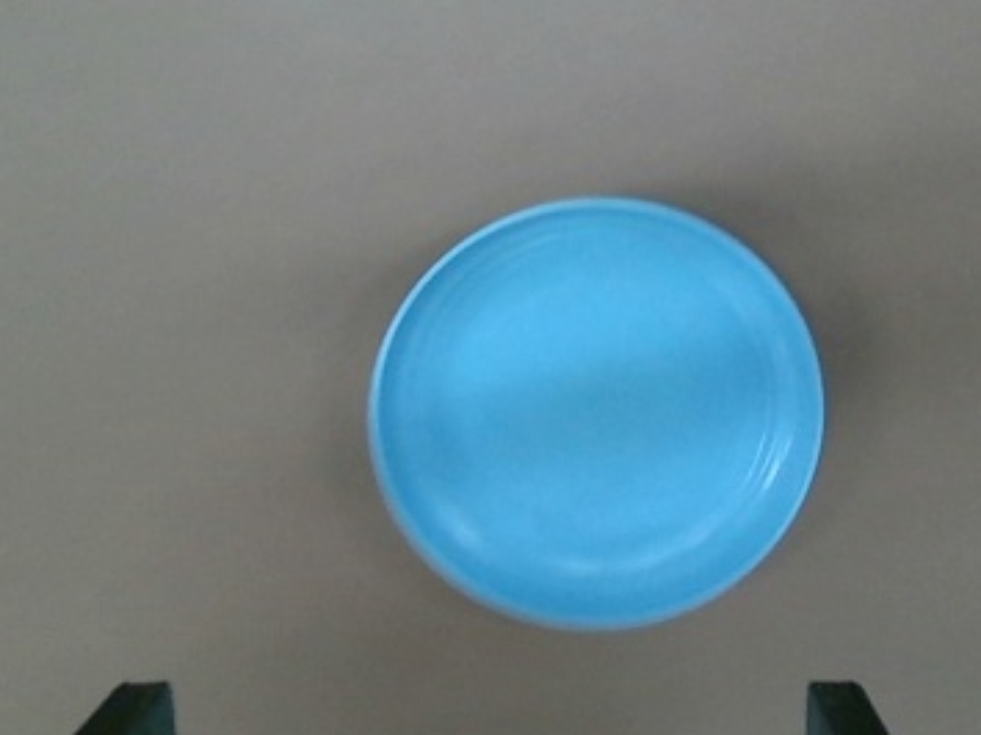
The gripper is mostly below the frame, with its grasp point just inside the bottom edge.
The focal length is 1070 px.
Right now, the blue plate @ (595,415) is thirty-two centimetres from the gripper tips.
